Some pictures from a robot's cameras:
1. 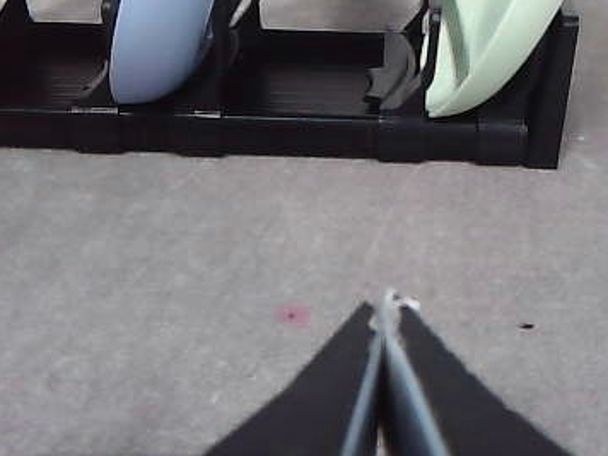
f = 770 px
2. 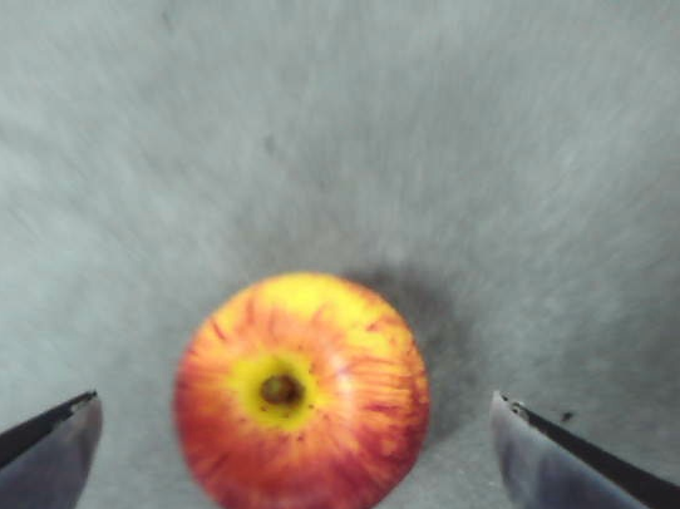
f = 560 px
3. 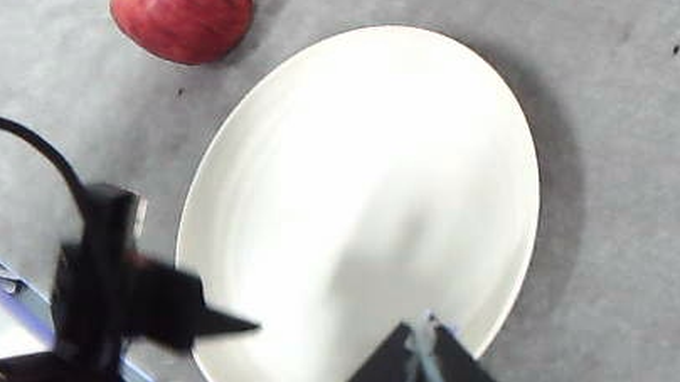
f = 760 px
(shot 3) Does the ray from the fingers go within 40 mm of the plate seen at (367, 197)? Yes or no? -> No
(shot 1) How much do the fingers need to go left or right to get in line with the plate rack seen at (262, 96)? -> Left by 72 mm
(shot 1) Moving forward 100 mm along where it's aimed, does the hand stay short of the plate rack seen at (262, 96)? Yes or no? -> Yes
